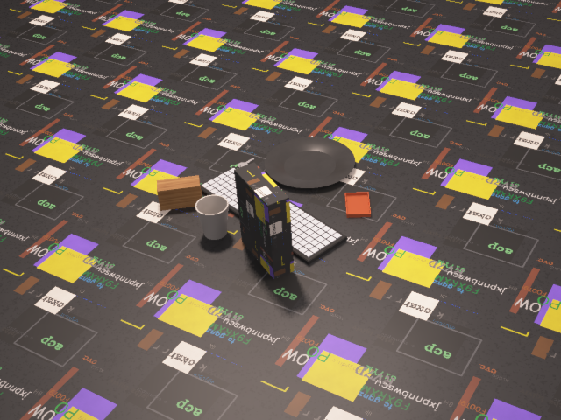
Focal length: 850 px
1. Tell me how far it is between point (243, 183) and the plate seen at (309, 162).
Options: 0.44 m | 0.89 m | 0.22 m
0.44 m
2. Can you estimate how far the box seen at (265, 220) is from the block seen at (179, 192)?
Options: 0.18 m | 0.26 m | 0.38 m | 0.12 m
0.38 m
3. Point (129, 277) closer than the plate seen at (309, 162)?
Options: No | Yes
Yes
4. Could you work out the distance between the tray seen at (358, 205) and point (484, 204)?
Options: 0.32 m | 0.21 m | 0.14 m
0.32 m
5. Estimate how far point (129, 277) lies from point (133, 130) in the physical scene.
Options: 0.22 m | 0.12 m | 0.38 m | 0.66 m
0.66 m
